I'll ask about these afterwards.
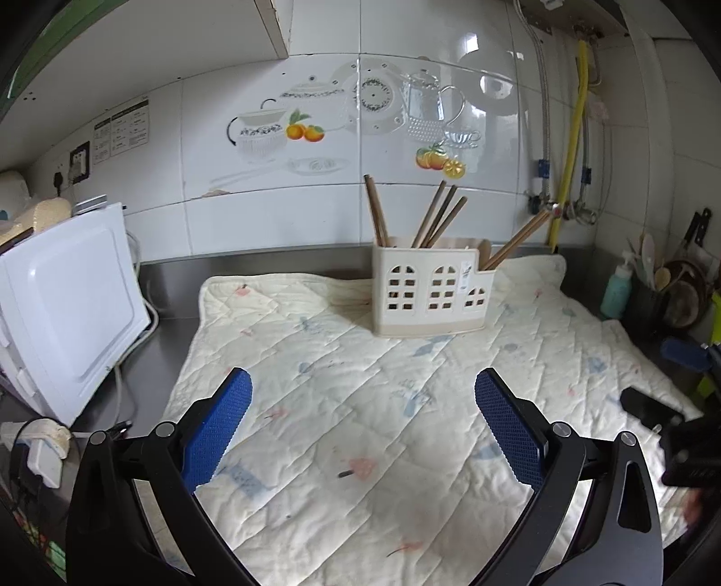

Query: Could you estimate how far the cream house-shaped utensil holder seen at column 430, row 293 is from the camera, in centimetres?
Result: 39.9
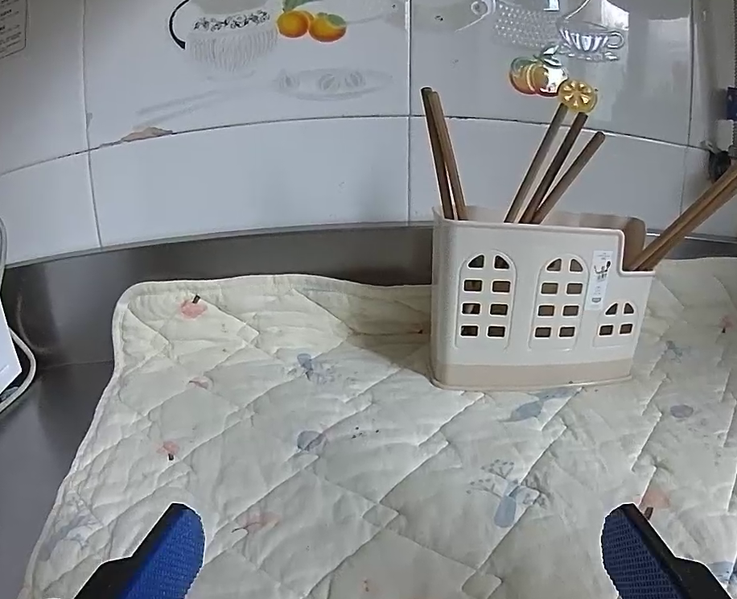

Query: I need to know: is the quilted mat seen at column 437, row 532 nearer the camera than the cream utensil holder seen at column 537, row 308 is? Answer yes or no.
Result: Yes
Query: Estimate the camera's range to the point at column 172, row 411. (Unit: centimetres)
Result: 38.6
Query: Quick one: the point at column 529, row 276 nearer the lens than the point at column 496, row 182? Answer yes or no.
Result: Yes
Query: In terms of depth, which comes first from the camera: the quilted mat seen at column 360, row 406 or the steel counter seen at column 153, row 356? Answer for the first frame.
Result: quilted mat
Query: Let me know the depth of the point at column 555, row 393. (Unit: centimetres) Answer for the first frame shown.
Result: 28.6
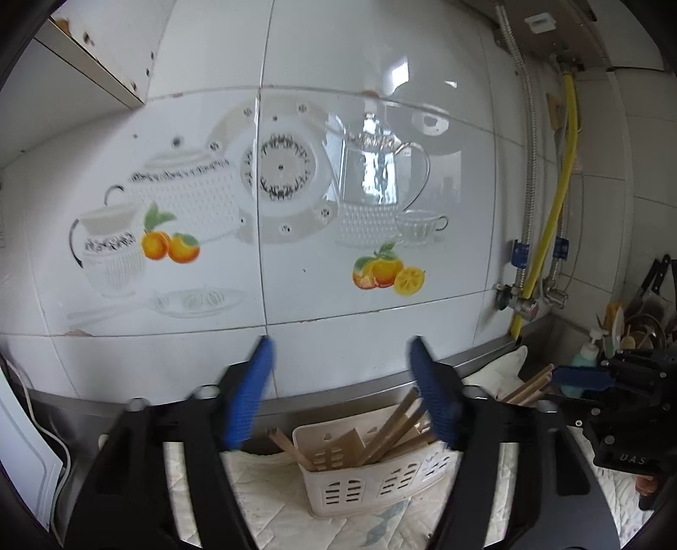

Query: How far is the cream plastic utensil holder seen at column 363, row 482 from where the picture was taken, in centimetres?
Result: 19.6
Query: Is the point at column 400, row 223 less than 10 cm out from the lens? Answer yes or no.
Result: No
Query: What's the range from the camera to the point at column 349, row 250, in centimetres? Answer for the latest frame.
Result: 28.2
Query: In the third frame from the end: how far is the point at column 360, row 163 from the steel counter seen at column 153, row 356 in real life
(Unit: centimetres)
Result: 49.6
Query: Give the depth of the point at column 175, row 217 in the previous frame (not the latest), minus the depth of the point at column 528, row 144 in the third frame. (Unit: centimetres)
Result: 20.2
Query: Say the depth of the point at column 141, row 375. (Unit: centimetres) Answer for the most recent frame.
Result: 23.5
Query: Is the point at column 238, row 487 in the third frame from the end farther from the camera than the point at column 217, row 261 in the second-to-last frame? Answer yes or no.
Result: No
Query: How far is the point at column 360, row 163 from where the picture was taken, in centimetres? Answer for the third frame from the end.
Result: 44.5
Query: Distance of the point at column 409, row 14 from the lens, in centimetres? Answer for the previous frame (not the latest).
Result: 42.7
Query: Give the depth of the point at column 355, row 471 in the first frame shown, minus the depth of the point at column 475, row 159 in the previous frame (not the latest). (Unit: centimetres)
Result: -26.3
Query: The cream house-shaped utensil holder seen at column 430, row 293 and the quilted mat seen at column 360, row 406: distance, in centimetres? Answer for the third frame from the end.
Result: 19.2
